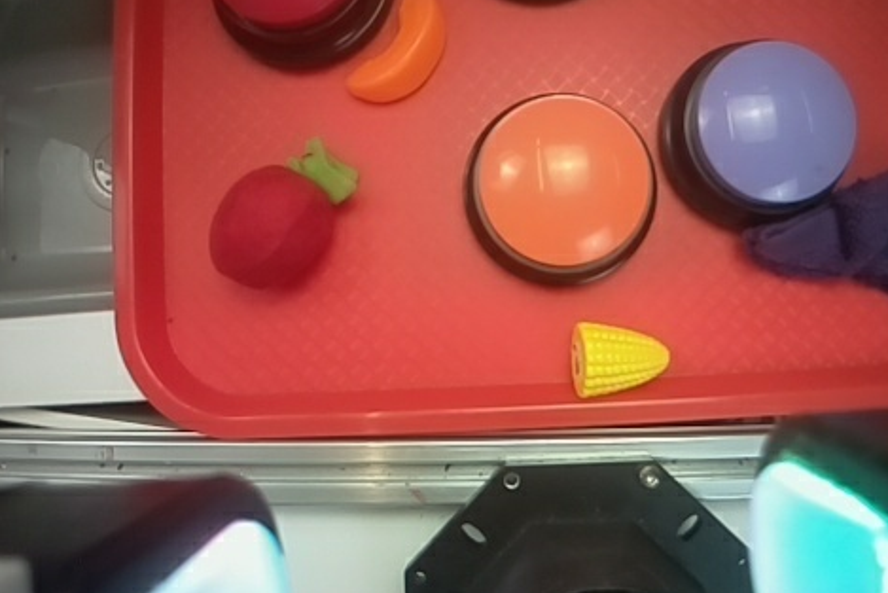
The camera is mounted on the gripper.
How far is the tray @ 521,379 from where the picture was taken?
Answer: 29.0 cm.
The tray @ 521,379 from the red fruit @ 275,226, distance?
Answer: 12.6 cm.
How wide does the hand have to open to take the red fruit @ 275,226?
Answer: 4.5 cm.
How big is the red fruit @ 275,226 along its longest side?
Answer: 6.9 cm.
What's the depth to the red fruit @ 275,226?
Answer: 25.3 cm.
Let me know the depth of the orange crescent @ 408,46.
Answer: 28.0 cm.
